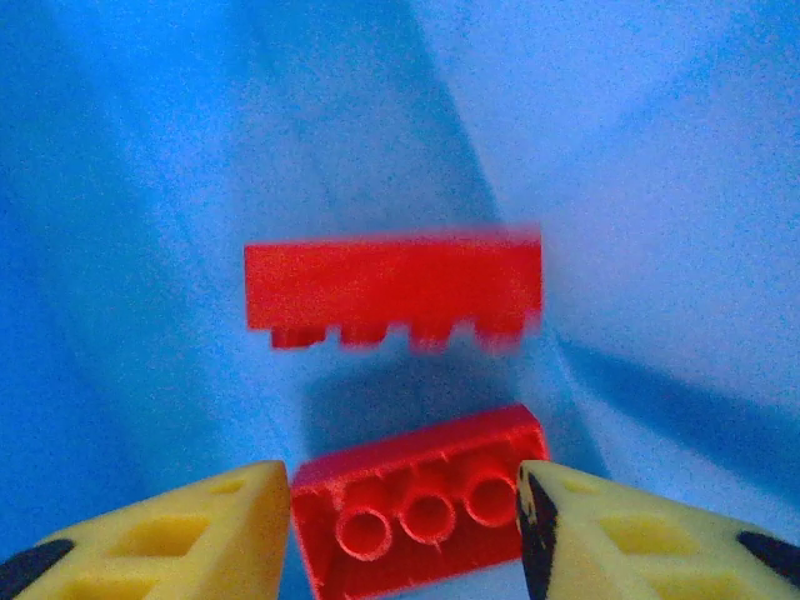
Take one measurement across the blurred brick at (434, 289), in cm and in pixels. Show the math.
Real size ≈ 6.3 cm
Edge pixels: (245, 291), (543, 288)
Size in the image = √((543 − 245)² + (291 − 288)²) = 298 px
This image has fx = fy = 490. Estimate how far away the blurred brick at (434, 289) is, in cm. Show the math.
Distance = focal length × real size / size in the image = 490 × 6.3 / 298 = 10.4 cm
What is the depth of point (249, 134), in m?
0.13
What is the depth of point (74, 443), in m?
0.12
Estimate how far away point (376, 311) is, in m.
0.10
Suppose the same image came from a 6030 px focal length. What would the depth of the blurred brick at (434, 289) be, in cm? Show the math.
Distance = focal length × real size / size in the image = 6030 × 6.3 / 298 = 127.5 cm
